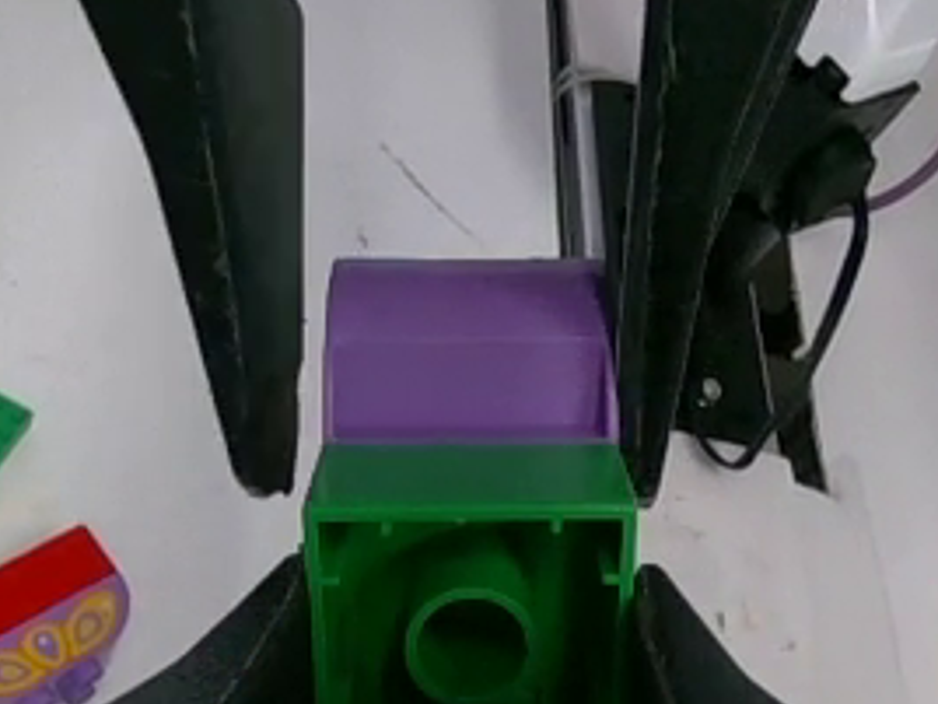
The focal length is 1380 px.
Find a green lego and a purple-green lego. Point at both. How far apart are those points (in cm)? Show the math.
Green lego: at (470, 565), depth ≈ 13.2 cm
Purple-green lego: at (446, 348), depth ≈ 14.7 cm
Difference in the image plane ≈ 2.2 cm
Depth difference = 14.7 - 13.2 = 1.5 cm
Straight-line distance = √(difference in the image plane² + depth difference²) = √(2.2² + 1.5²) = 2.7 cm
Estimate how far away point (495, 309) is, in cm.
15.0
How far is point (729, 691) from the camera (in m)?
0.106
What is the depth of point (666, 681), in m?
0.108
